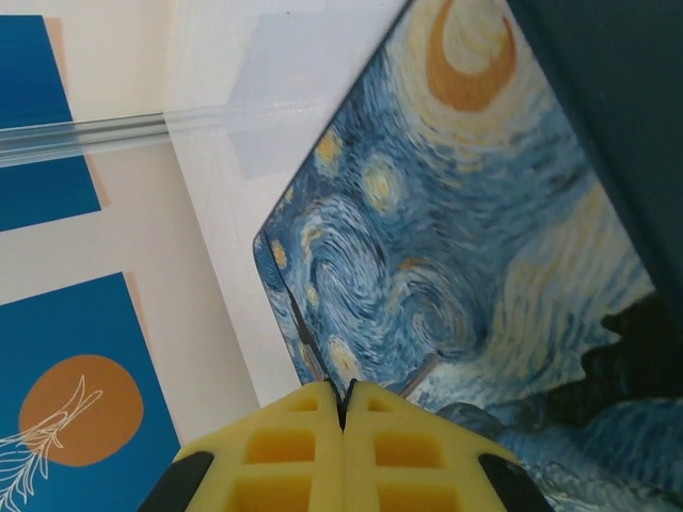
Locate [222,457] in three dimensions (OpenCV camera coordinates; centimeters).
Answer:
(-1.8, 3.1, 6.3)

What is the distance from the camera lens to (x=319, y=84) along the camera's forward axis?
0.837ft

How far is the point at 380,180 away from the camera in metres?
0.23

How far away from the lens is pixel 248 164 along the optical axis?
40.4cm

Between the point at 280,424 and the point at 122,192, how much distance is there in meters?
0.74

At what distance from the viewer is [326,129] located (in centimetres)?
26.3

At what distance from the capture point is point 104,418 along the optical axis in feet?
2.10

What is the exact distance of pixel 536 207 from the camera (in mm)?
150

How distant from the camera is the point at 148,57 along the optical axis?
0.56 m

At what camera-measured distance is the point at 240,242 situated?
503mm

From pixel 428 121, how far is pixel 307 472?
161 millimetres

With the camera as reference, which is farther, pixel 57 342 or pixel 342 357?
pixel 57 342

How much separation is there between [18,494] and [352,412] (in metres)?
0.74

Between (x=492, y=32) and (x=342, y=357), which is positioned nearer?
(x=492, y=32)

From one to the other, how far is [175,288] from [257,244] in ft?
1.12

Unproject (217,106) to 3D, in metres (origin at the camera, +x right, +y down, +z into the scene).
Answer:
(-0.128, -0.157, 0.437)

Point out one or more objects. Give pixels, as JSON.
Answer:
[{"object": "swirling blue-and-yellow lid", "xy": [448, 245]}]

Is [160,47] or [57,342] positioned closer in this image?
[160,47]
